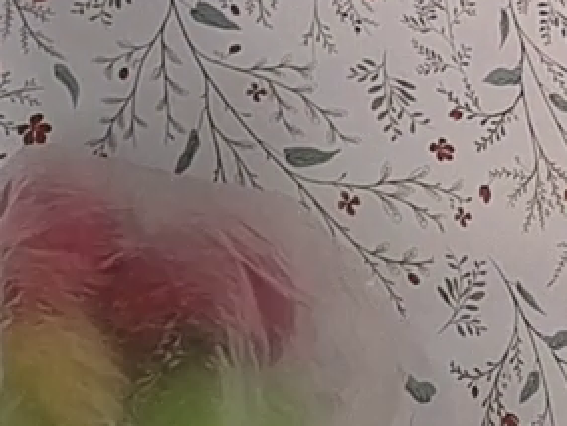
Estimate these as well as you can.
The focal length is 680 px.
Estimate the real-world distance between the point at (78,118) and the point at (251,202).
109 mm

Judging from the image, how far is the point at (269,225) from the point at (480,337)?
142 mm

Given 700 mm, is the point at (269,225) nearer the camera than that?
yes

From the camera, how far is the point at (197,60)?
403 mm

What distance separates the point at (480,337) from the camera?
386 mm

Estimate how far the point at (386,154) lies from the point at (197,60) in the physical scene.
129 mm

